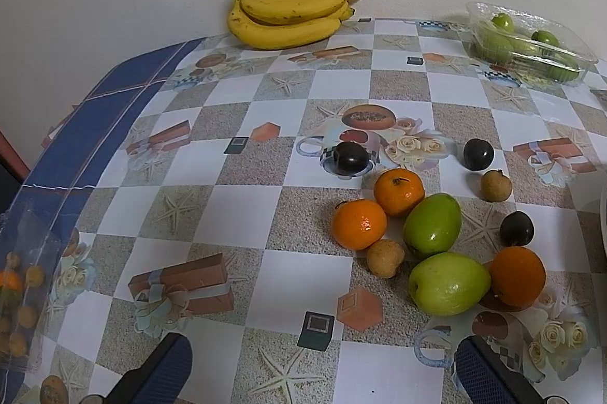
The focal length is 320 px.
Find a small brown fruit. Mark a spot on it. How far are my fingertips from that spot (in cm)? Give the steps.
Where the fingertips would meet: pixel (320, 325), depth ≈ 13.1 cm
Small brown fruit: pixel (386, 254), depth ≈ 19.8 cm
Forward = object depth - fingertip depth = 19.8 - 13.1 = 6.7 cm
Right of the fingertips ≈ 4.1 cm
Down from the fingertips ≈ -2.7 cm
Distance = √(forward² + right² + down²) = √(6.7² + 4.1² + (-2.7)²) = 8.3 cm
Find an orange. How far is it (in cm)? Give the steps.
Pixel: (360, 222)
Edge pixels: (331, 229), (386, 219)
Size in the image = √((386 - 331)² + (229 - 219)²) = 56 px
True size ≈ 3.7 cm
Distance from the camera = focal length × true size / size in the image = 320 × 3.7 / 56 = 21.1 cm
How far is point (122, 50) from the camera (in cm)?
51.1
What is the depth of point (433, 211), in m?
0.199
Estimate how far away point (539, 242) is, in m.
0.209
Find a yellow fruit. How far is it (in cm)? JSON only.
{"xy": [270, 38], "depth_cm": 38.7}
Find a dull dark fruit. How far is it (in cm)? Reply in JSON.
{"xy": [515, 229], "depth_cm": 19.9}
